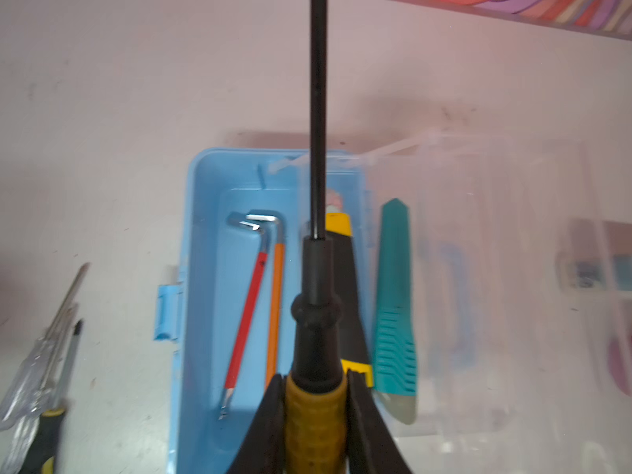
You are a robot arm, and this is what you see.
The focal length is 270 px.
> Does the point at [502, 234] sit beyond the 200 mm mark from the camera?
Yes.
> What's the depth of the point at [548, 38] in this frame? Reply in plain English.
The point at [548, 38] sits about 385 mm away.
> depth of the point at [118, 267]
Reply in plain English.
Somewhere near 276 mm.
> Give the depth of the point at [13, 305] relative to the camera. Reply in plain English.
The depth is 261 mm.
